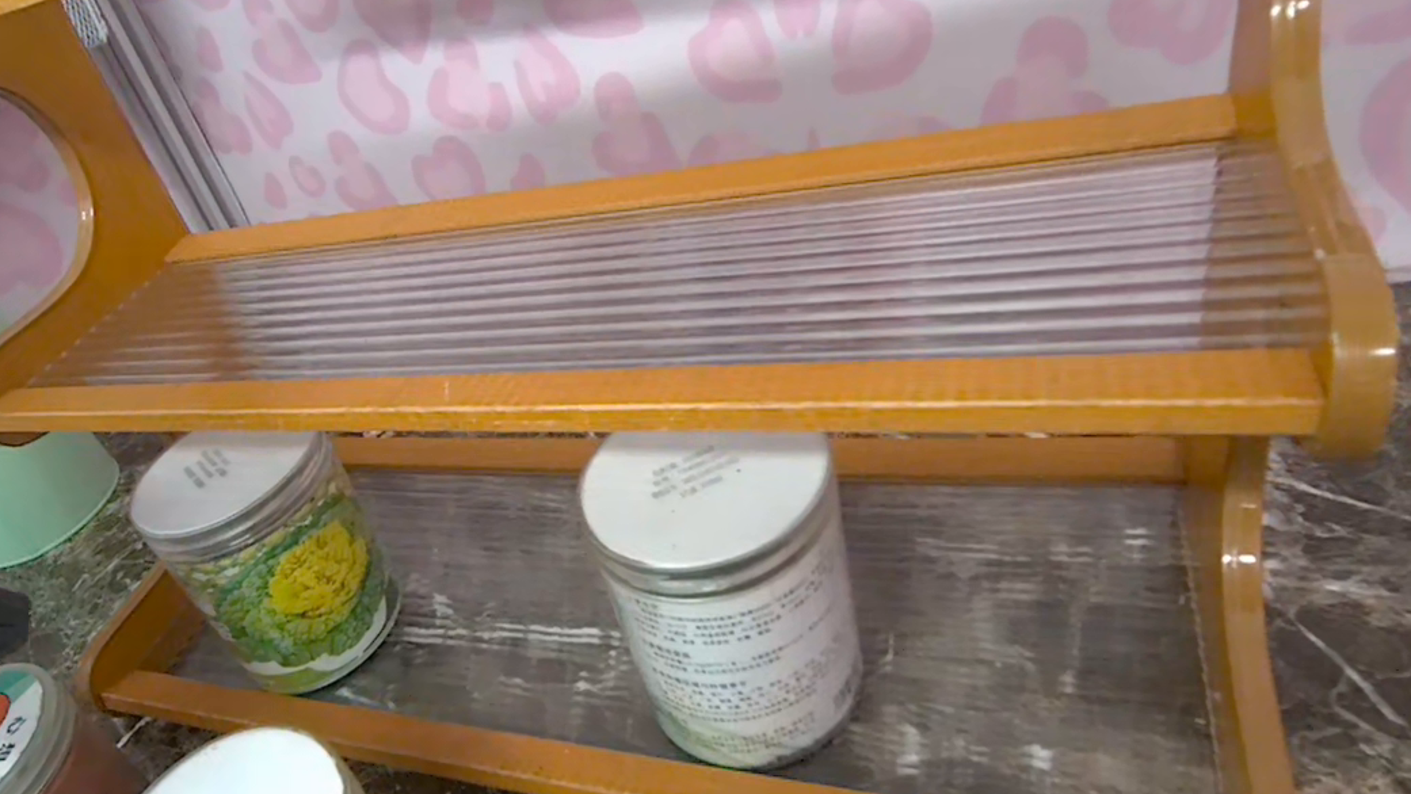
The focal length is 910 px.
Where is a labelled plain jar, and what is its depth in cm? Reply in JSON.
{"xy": [714, 519], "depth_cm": 28.7}
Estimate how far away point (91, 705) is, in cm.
45.3
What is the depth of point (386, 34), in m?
0.678
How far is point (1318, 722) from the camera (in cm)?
30.5
